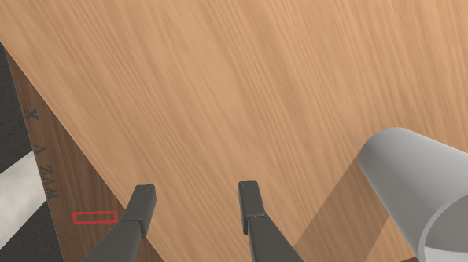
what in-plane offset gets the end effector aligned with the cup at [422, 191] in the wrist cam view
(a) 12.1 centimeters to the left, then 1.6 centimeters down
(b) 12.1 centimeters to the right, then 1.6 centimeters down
(b)

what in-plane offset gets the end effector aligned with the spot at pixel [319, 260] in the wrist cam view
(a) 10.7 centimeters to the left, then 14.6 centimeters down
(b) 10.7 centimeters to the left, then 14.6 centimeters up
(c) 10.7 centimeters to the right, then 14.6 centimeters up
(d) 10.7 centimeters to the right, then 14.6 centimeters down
(d)

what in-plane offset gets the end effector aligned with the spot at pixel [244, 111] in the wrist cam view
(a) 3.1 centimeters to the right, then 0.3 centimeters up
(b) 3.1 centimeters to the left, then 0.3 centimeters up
(a)

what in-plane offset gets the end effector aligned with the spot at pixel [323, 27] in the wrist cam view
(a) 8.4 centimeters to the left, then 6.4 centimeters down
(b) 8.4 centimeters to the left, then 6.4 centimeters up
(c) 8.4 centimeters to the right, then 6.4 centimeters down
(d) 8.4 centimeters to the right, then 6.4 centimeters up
(d)

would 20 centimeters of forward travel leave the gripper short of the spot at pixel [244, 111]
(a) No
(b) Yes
(a)

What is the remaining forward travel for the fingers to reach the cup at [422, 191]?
2.0 centimeters

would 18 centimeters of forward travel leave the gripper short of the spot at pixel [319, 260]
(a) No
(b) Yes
(a)

